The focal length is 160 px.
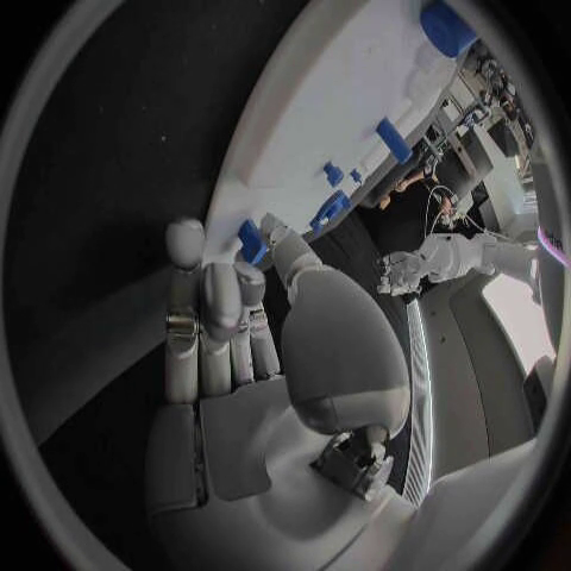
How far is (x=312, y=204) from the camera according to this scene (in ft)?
0.71

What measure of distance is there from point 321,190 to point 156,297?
0.710ft

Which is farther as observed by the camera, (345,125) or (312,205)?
(312,205)

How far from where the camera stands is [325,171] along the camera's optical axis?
0.383 ft

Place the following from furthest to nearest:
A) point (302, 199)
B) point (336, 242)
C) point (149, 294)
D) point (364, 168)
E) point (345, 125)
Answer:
point (336, 242) > point (364, 168) > point (302, 199) > point (149, 294) > point (345, 125)

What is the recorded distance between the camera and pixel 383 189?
3.846 feet

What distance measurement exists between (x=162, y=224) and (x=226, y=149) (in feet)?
0.17

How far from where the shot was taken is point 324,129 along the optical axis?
74 millimetres

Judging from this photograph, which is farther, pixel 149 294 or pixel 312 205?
pixel 312 205

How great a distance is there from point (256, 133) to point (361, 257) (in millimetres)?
2005

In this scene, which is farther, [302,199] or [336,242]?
[336,242]

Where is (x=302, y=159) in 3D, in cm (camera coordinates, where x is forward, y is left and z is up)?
(8.9, -1.4, 6.3)

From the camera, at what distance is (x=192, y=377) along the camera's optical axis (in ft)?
0.24

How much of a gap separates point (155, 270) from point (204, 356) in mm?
68

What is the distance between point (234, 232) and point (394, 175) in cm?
152.7

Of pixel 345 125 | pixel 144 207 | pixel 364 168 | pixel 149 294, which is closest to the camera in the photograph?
pixel 144 207

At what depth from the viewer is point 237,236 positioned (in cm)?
14.2

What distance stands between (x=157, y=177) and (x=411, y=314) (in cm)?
330.3

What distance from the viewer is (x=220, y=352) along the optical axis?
8.4 cm

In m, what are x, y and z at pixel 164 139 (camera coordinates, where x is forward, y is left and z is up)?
(0.045, 0.047, 0.048)

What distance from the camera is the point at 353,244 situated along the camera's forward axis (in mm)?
1832

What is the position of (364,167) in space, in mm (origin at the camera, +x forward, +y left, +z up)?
(223, -142, 161)

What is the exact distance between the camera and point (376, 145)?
0.580 ft
